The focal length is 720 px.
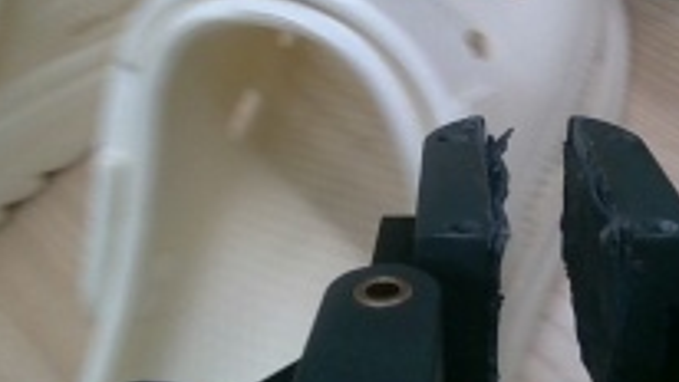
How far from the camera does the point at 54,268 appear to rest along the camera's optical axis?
0.25 metres

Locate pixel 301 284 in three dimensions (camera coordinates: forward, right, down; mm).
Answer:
(222, -10, 28)

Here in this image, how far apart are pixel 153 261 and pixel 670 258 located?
6.73 inches

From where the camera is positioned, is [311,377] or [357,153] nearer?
[311,377]

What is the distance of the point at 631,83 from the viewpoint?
21.7cm

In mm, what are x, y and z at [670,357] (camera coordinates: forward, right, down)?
(74, 36, 18)

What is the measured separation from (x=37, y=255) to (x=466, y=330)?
205 millimetres

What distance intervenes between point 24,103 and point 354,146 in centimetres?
9.9

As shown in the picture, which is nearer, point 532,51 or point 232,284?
point 532,51

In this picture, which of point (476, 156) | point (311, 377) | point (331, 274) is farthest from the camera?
point (331, 274)

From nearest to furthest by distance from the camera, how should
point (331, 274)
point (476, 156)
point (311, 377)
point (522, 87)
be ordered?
1. point (311, 377)
2. point (476, 156)
3. point (522, 87)
4. point (331, 274)

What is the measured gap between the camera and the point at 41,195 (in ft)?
0.86

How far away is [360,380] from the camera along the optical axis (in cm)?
6.2

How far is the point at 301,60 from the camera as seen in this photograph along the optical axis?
23.9cm

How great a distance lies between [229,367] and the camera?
8.58 inches

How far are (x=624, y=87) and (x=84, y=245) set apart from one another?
0.18 m

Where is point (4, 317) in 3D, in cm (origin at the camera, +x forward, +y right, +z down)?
(24.7, -10.1, 3.9)

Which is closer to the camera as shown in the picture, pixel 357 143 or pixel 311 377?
pixel 311 377

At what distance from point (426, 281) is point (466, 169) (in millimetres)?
21

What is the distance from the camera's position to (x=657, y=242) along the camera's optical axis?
0.07 meters

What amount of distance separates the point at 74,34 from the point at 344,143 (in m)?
0.09

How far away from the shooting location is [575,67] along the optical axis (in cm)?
19.1

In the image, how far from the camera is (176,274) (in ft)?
0.73
